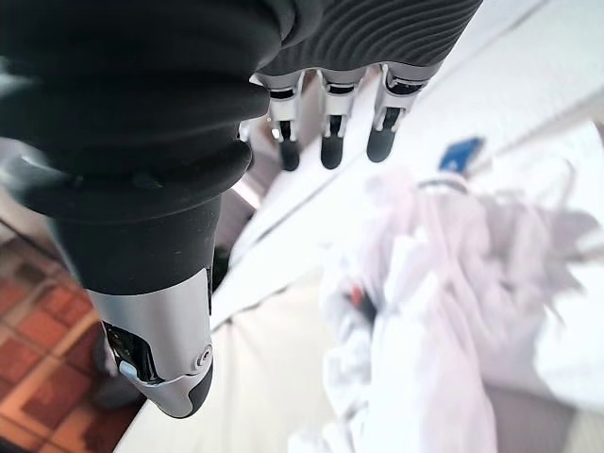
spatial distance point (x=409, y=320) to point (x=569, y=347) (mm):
104
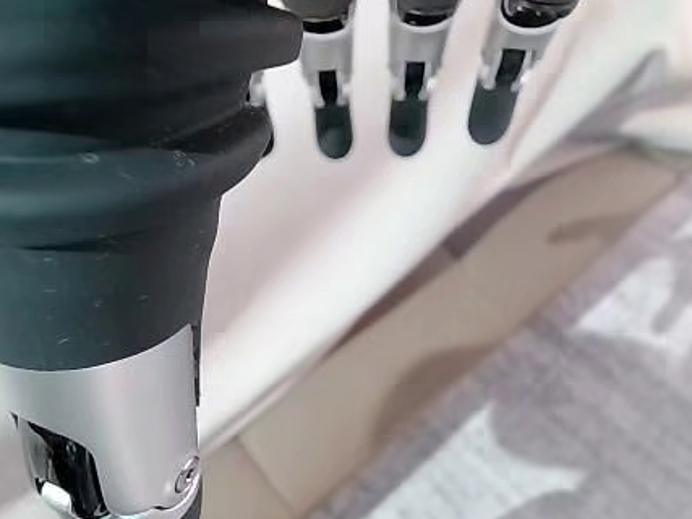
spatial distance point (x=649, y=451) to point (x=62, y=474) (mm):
715
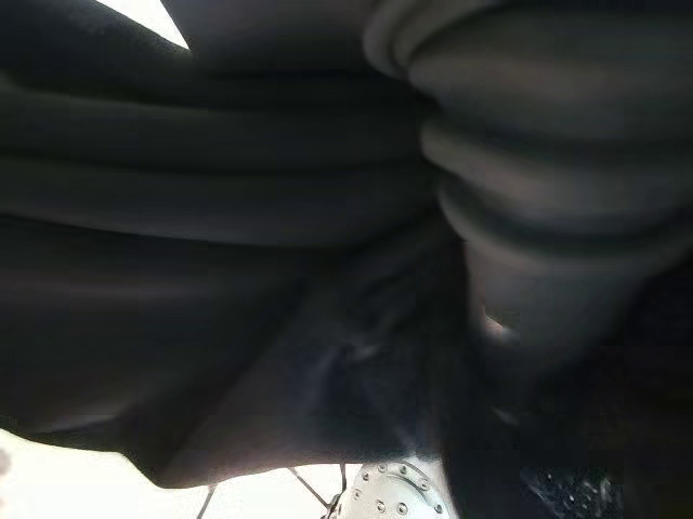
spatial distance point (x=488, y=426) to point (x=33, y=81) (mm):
130
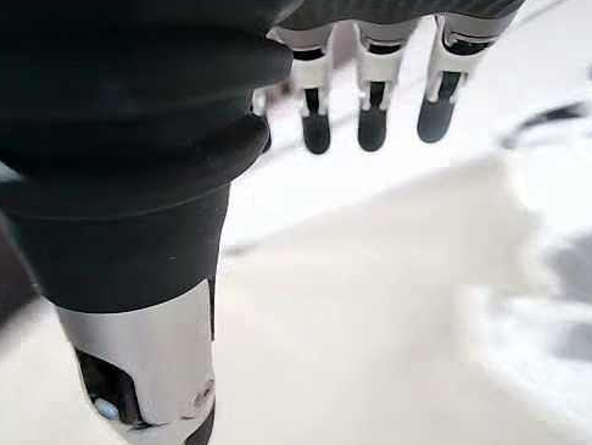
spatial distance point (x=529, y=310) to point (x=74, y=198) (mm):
221
